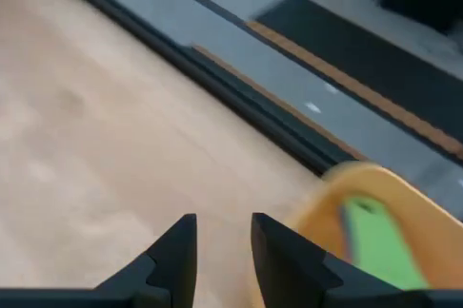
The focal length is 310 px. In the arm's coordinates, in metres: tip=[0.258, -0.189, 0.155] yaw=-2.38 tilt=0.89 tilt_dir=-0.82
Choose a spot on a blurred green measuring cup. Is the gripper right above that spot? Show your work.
Blurred green measuring cup: pixel (382, 248)
Going straight down, the gripper lands at: (201, 297)
Gap right in the picture ≈ 0.120 m
Gap up in the picture ≈ 0.023 m
Picture right, in the arm's axes = (cos(yaw), sin(yaw)) = (cos(-2.38), sin(-2.38)) = (-0.724, -0.690)
Picture up, in the arm's axes = (-sin(yaw), cos(yaw)) = (0.690, -0.724)
Move = gap right * picture right + gap up * picture up = 0.120 * (-0.724, -0.690) + 0.023 * (0.690, -0.724) = (-0.071, -0.099) m
New position = tip + move = (0.258, -0.189) + (-0.071, -0.099) = (0.187, -0.288) m
Distance to move = sqrt((-0.071)^2 + (-0.099)^2) = 0.122 m
Lined up (within 0.02 m)? 0.122 >= 0.02, so no
